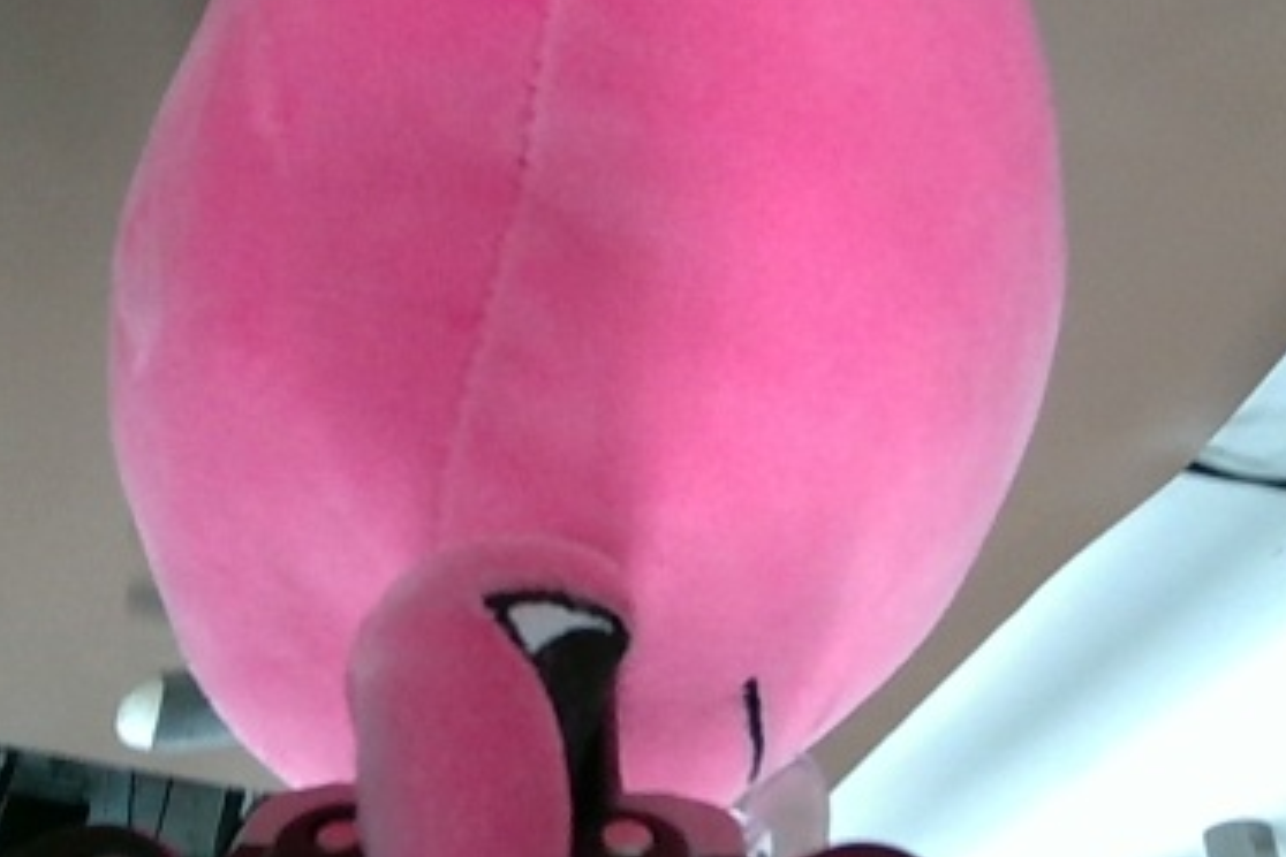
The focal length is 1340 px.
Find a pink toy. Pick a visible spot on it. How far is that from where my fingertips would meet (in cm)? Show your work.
Where the fingertips would meet: at (517, 797), depth ~ 16.4 cm
Pink toy: at (585, 260), depth ~ 14.4 cm
Forward = object depth - fingertip depth = 14.4 - 16.4 = -2.0 cm
Right of the fingertips ~ 0.9 cm
Down from the fingertips ~ -6.5 cm
Distance = sqrt(forward**2 + right**2 + down**2) = sqrt((-2.0)**2 + 0.9**2 + (-6.5)**2) = 6.9 cm
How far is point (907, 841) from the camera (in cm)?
128.4
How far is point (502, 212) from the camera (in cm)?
14.5
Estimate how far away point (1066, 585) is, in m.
0.928
